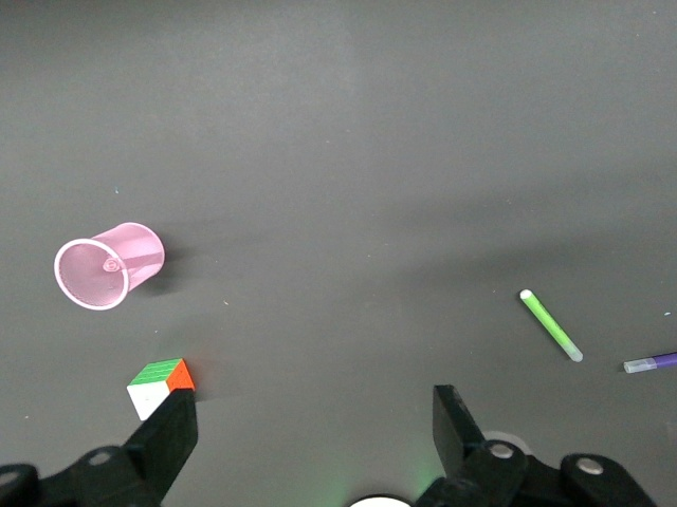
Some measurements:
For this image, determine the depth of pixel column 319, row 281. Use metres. 0.565 metres
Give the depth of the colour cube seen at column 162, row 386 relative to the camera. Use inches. 22.5 inches
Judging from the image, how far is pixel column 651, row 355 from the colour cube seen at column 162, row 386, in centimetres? 67.9 centimetres
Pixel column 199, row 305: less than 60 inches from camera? yes
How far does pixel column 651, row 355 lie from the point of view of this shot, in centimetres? 56.0 centimetres
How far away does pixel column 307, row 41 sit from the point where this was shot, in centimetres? 47.1 centimetres
